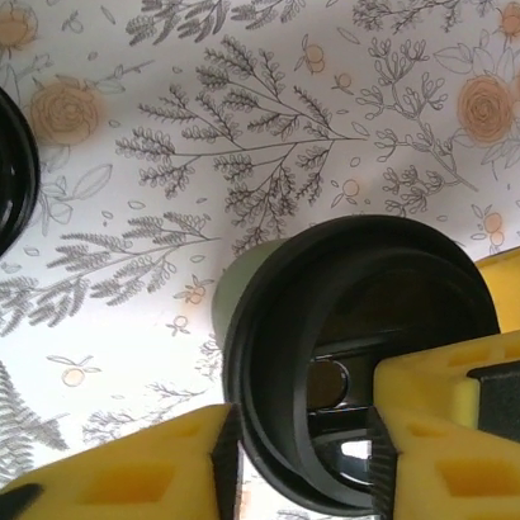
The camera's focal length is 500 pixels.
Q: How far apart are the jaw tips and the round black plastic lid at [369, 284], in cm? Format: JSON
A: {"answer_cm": 4.7}
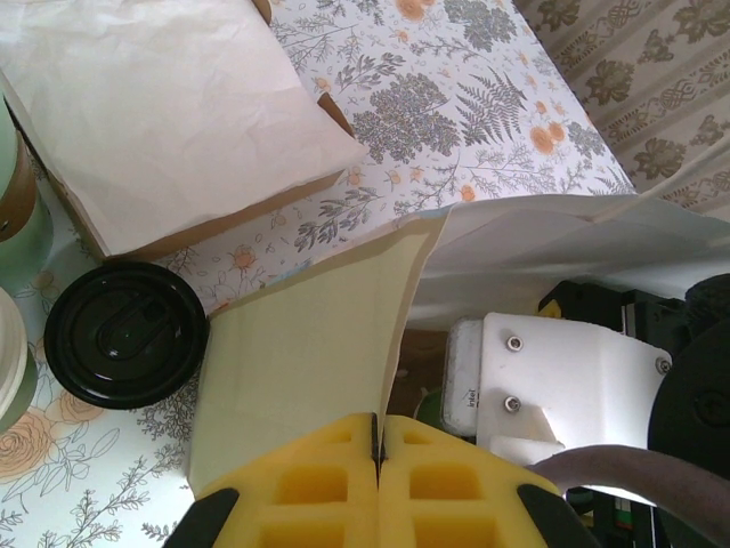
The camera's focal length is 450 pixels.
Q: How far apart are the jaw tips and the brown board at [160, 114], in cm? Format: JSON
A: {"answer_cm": 30.5}
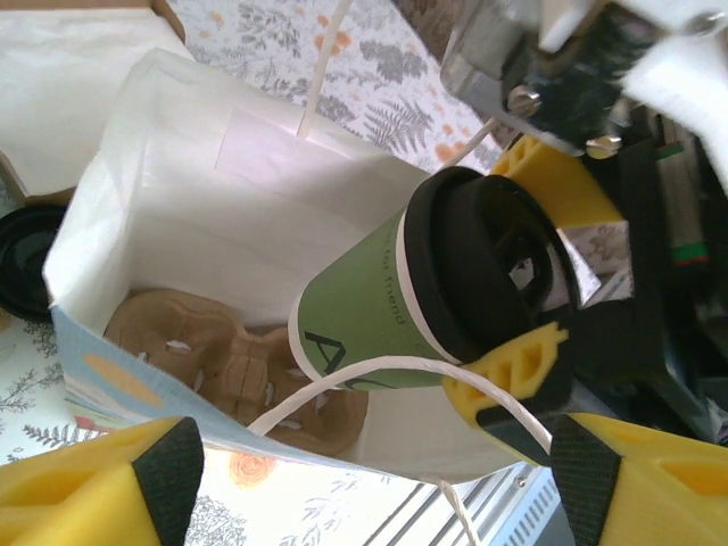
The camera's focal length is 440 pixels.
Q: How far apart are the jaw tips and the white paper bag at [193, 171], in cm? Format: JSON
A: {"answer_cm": 20.8}
